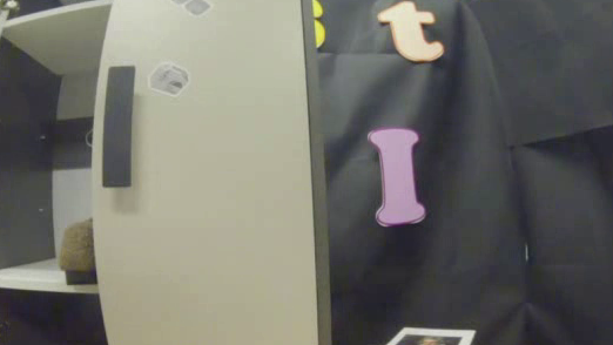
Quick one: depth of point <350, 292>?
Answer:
936 millimeters
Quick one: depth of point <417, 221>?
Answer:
983 millimeters
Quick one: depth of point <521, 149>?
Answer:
986 millimeters
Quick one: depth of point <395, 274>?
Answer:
960 millimeters
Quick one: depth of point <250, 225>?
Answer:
419 millimeters
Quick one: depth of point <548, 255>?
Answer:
909 millimeters
